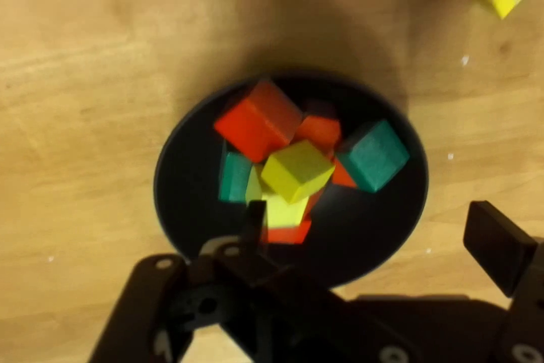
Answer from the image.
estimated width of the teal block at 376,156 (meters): 0.039
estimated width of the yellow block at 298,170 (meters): 0.040
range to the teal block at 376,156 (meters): 0.235
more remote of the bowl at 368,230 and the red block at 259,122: bowl
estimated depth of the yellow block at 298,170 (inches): 8.7
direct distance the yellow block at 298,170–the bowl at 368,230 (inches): 3.6
